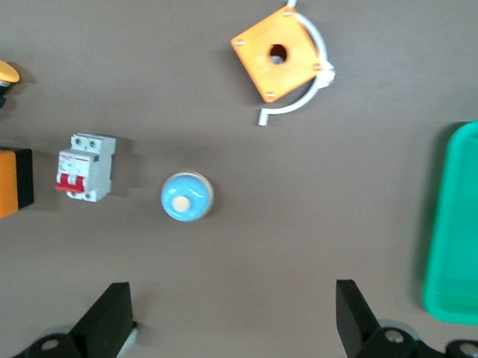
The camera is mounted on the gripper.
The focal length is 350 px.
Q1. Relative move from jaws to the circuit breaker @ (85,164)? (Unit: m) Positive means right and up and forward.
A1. [-0.180, 0.029, 0.234]

